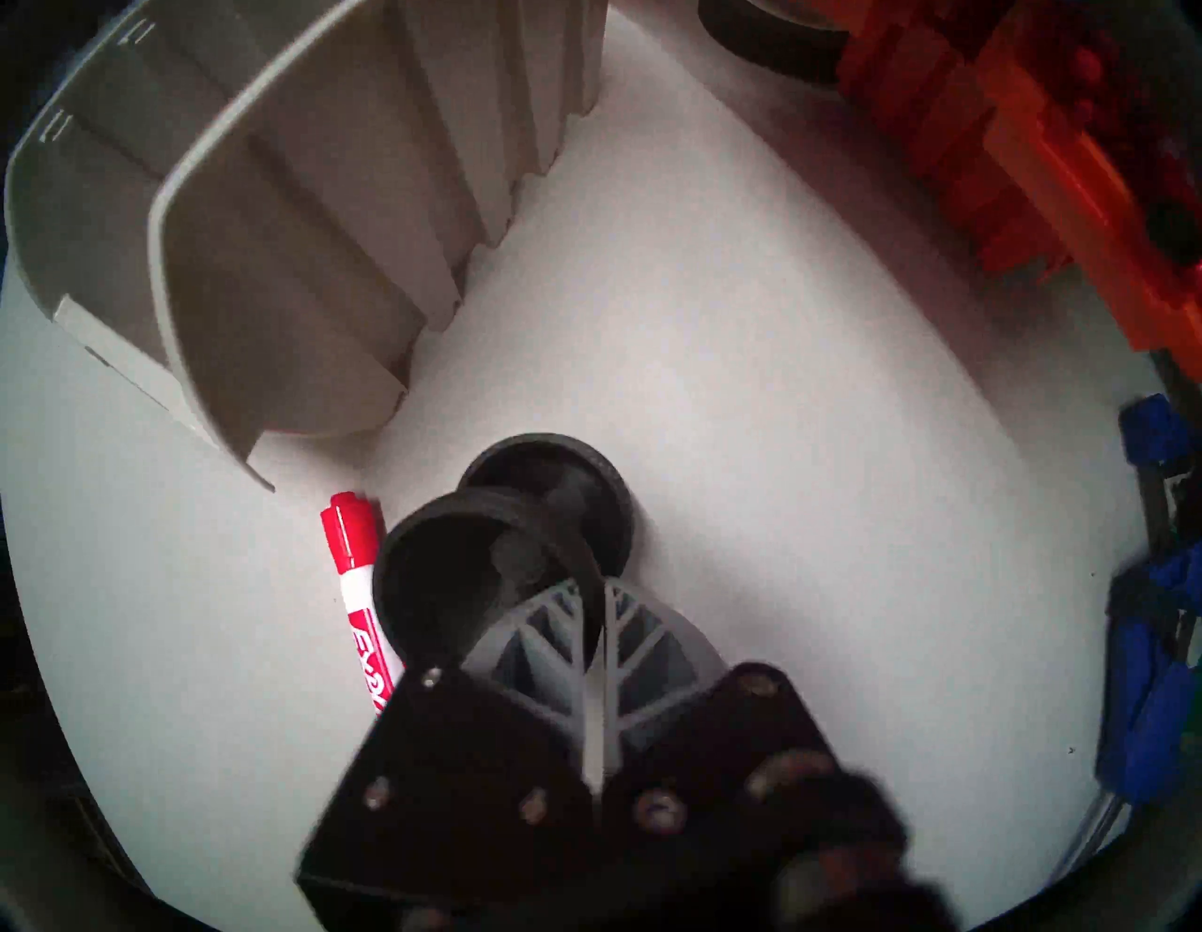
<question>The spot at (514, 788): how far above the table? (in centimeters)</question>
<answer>Around 10.8 cm</answer>
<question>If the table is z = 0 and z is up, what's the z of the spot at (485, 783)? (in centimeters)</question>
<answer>Around 10.8 cm</answer>
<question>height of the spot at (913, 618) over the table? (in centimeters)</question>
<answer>Around 0.0 cm</answer>
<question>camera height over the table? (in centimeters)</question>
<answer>Around 17.1 cm</answer>
